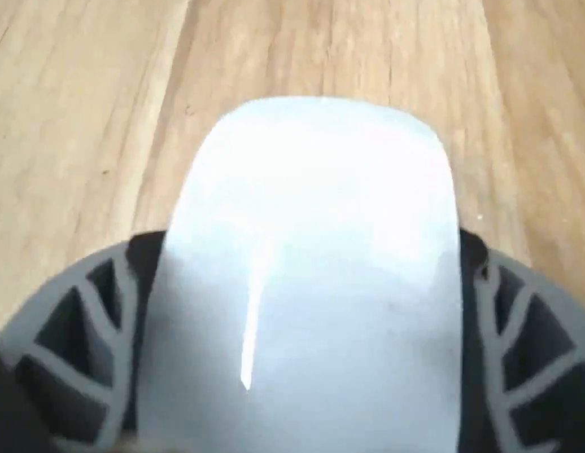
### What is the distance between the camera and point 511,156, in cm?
14.6 centimetres

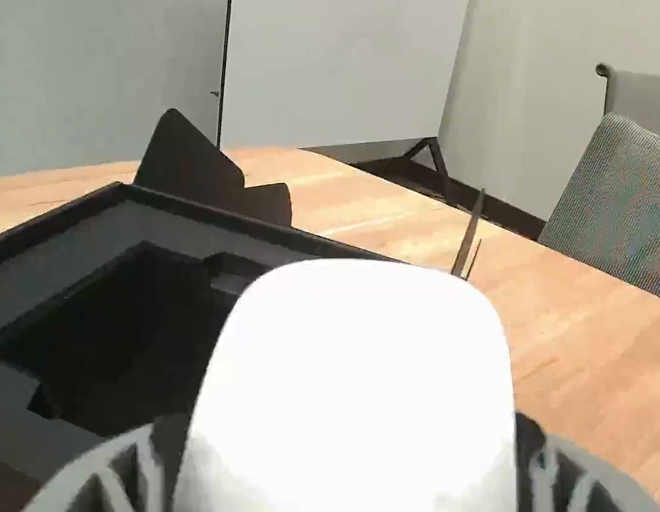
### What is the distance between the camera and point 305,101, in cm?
226.5 centimetres

